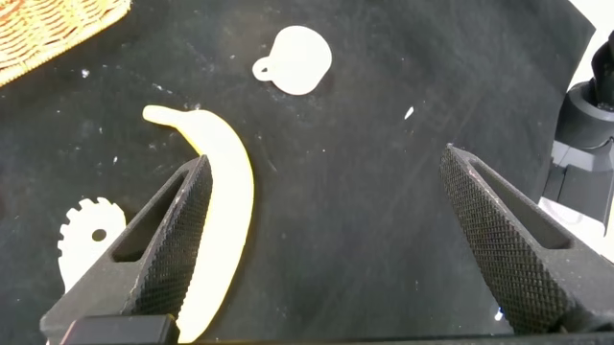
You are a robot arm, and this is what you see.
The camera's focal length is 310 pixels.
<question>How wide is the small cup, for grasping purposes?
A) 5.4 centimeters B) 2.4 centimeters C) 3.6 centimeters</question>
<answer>A</answer>
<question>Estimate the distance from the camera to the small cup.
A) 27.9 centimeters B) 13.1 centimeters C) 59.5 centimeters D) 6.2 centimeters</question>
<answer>A</answer>
